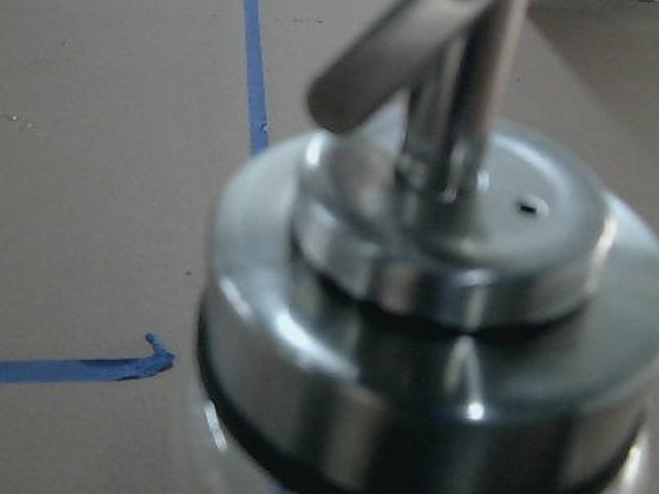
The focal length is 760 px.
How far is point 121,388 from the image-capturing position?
0.270 m

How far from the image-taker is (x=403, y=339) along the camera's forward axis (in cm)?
15.4

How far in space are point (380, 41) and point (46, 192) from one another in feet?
0.841

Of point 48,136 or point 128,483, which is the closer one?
point 128,483

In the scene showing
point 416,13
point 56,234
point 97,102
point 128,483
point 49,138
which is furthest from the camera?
point 97,102

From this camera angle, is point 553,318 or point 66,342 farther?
point 66,342

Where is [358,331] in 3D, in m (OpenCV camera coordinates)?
(0.006, 0.017, 0.154)

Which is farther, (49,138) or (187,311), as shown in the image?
(49,138)

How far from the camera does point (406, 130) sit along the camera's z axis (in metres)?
0.161

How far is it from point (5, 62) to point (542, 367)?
39.6cm

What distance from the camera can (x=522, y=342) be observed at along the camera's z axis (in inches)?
6.14

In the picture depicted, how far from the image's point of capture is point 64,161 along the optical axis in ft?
1.225

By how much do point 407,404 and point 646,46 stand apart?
0.509m

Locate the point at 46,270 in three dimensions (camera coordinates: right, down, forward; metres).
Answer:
(-0.116, 0.010, 0.311)

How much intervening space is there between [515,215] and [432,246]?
2.3 centimetres

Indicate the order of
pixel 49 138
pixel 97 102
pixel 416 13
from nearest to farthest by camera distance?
pixel 416 13
pixel 49 138
pixel 97 102

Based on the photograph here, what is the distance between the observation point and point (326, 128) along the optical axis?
5.83 inches

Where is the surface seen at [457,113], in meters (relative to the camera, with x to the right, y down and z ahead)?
(0.026, -0.027, 0.154)

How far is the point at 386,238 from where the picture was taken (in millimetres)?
152

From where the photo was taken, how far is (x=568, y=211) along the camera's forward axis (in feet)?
0.538

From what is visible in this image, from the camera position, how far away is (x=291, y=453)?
0.160m

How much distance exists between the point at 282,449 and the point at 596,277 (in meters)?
0.077

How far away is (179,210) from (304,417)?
0.214m
